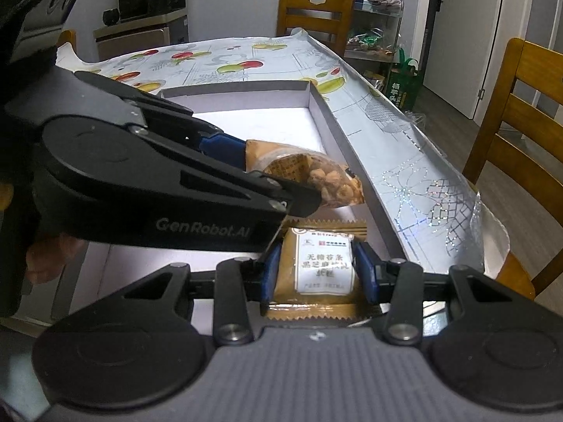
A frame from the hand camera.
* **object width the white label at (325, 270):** 1 inch
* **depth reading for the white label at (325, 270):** 5 inches
